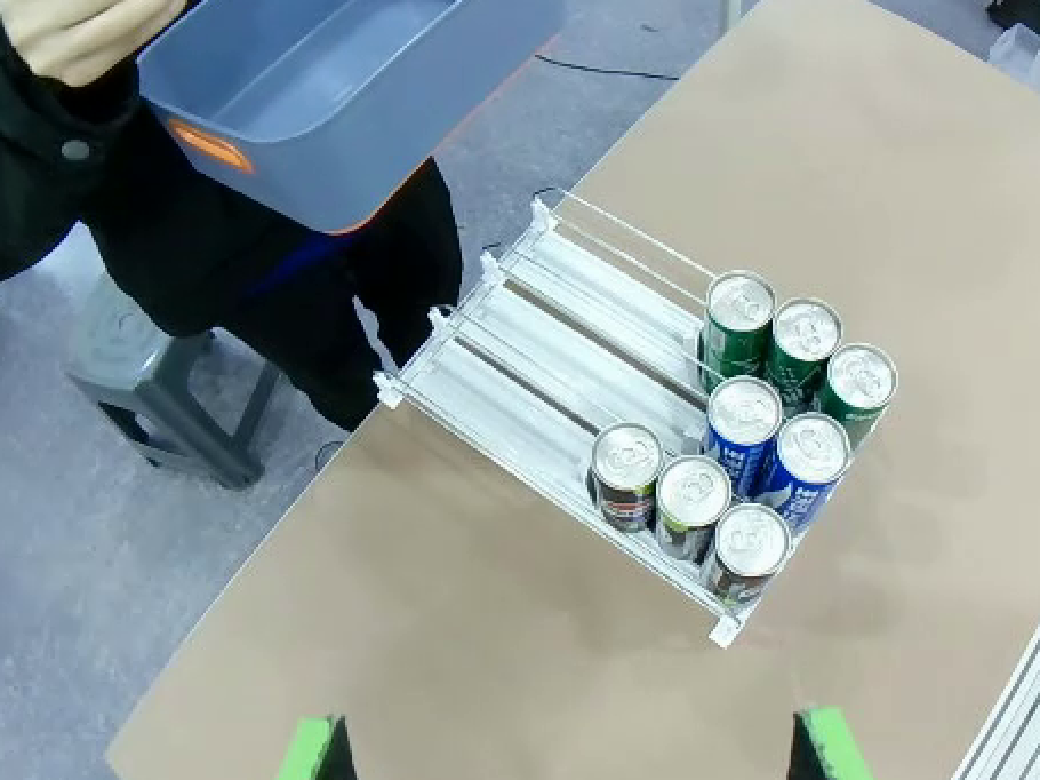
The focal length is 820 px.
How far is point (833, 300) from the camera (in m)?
0.737
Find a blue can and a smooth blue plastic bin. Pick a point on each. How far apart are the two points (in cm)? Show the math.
Blue can: pixel (741, 403), depth ≈ 55.7 cm
Smooth blue plastic bin: pixel (321, 76), depth ≈ 55.4 cm
Difference across the image ≈ 39.7 cm
Depth difference = 55.7 - 55.4 = 0.3 cm
Straight-line distance = √(difference across the image² + depth difference²) = √(39.7² + 0.3²) = 39.7 cm
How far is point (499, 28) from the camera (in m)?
0.503
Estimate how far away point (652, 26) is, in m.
2.080
